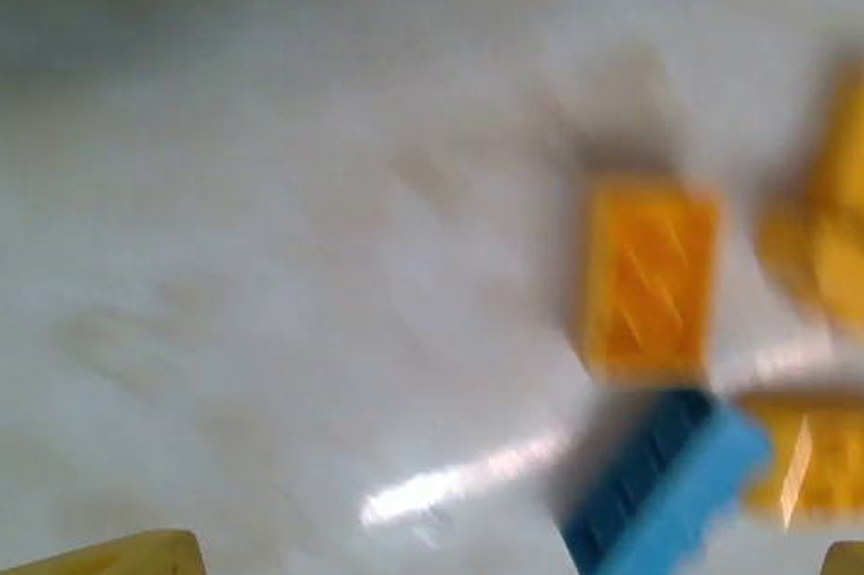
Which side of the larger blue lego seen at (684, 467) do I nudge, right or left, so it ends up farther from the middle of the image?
left
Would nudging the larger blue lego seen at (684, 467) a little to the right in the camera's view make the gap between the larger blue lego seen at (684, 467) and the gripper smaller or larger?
larger
